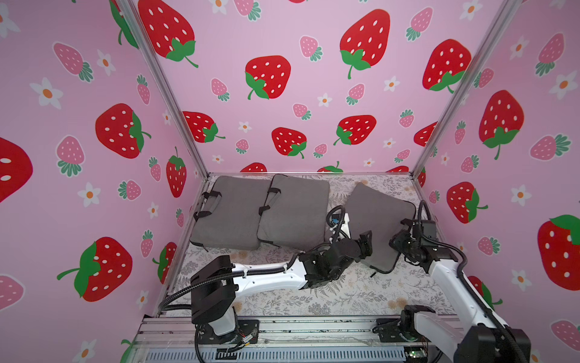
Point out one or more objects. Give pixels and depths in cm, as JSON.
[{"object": "aluminium base rail frame", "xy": [151, 332], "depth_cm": 76.5}, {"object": "white ribbed vent strip", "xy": [395, 354], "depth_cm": 71.7}]
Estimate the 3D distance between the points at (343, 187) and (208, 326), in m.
0.854
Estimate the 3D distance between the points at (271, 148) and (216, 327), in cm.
82.5
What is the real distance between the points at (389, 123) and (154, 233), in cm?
111.1
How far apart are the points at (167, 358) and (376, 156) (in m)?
1.214
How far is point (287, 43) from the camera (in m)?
0.795
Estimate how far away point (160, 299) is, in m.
0.862
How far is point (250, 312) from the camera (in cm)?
79.6
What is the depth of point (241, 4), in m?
0.712
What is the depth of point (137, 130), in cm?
76.9
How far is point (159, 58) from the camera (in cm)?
82.0
